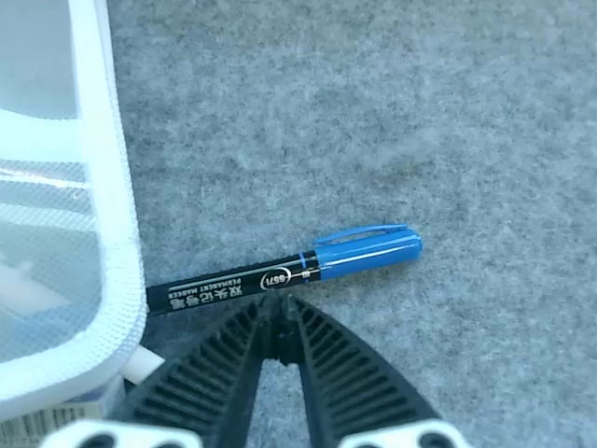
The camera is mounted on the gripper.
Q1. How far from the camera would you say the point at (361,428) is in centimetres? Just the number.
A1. 7.9

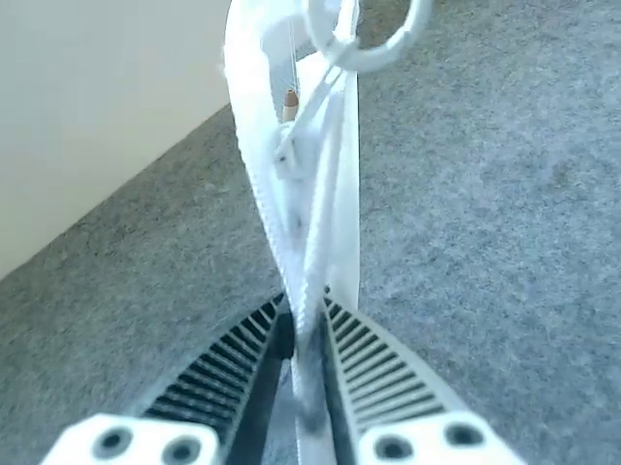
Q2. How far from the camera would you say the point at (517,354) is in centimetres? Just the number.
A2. 31.3

